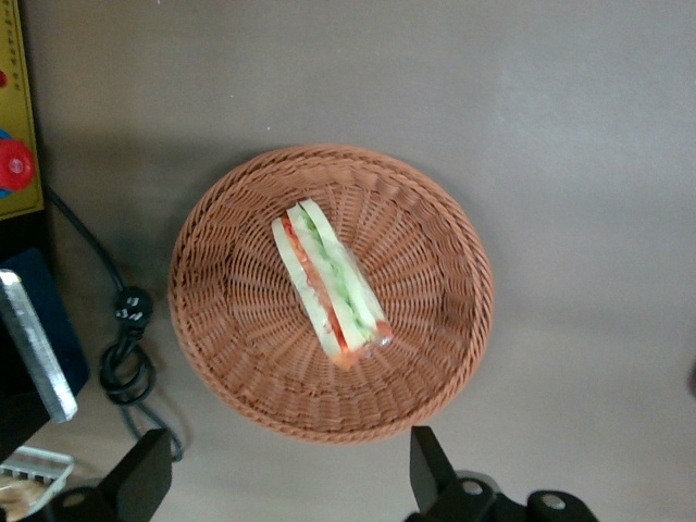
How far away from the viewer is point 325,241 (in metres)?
0.350

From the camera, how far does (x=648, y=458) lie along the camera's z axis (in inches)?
18.61

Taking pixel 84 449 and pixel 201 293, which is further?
pixel 84 449

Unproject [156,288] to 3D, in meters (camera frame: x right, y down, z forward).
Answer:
(-0.206, 0.023, 0.444)

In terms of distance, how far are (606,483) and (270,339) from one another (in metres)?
0.421

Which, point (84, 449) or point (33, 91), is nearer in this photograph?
point (33, 91)

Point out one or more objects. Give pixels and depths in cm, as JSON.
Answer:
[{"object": "basket", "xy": [230, 327], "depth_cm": 43.4}, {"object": "sandwich", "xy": [328, 283], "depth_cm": 32.7}]

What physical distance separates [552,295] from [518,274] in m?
0.042

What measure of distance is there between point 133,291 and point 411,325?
28.2cm

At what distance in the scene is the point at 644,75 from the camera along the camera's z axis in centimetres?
35.6

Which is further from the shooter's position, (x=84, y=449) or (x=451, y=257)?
(x=84, y=449)

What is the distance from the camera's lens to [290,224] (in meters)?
0.369

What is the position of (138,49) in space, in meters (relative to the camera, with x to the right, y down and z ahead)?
(-0.190, -0.194, 0.374)

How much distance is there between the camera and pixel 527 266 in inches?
16.27

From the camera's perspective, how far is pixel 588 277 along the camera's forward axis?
1.355 ft

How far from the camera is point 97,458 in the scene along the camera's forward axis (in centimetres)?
52.3

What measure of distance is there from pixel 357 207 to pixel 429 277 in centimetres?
9.8

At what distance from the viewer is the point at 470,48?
358mm
